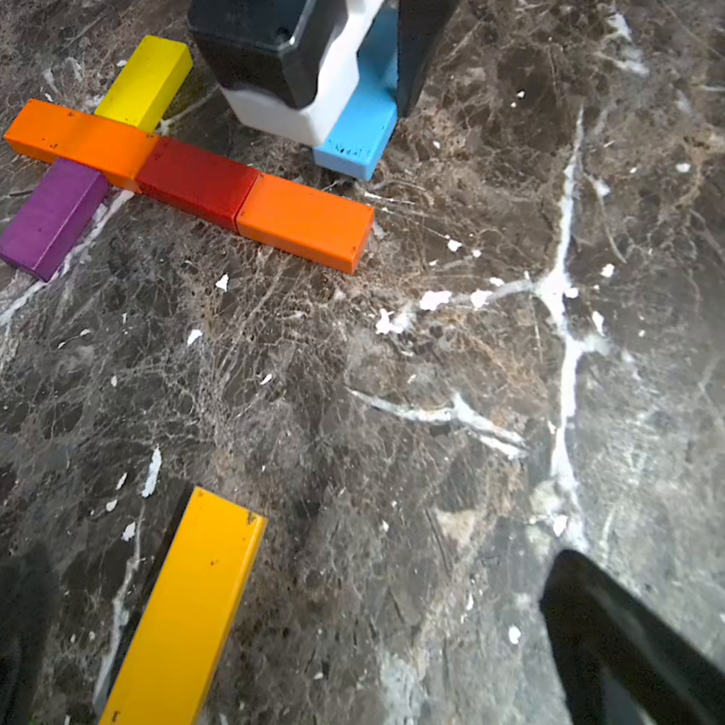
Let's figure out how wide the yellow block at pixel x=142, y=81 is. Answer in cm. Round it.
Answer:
3 cm
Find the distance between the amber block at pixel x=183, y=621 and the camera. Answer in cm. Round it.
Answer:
18 cm
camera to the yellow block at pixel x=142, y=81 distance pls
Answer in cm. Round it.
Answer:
29 cm
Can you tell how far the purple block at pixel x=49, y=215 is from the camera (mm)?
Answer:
255 mm
